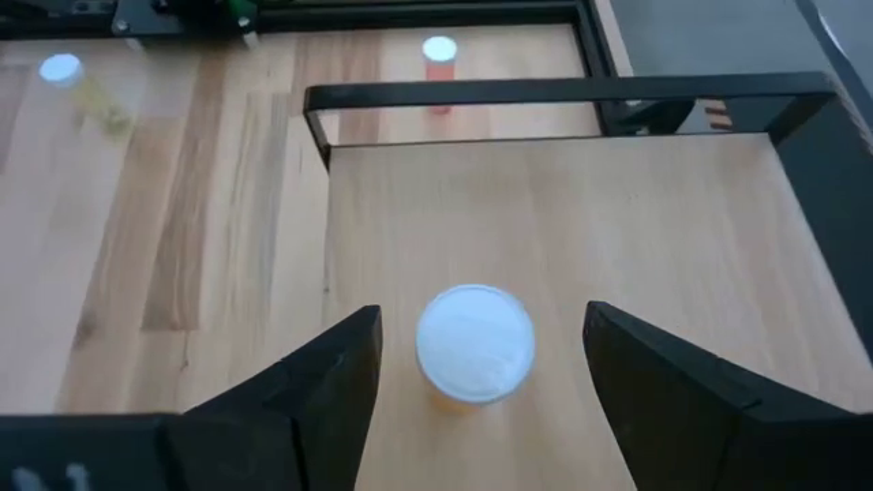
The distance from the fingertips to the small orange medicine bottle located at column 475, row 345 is 1.5 centimeters.
